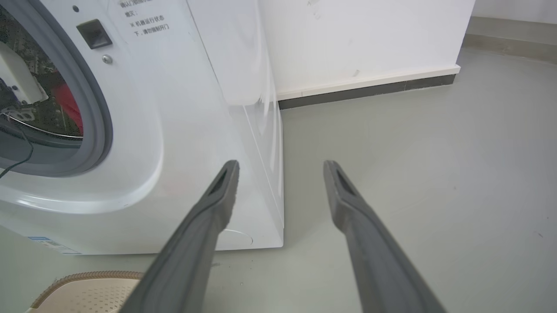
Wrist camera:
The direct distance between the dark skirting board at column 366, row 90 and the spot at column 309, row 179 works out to 0.466 m.
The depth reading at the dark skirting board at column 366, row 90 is 0.843 m.
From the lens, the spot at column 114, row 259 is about 0.549 m away.
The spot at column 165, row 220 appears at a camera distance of 0.390 m.
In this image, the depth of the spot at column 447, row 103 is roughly 0.750 m.
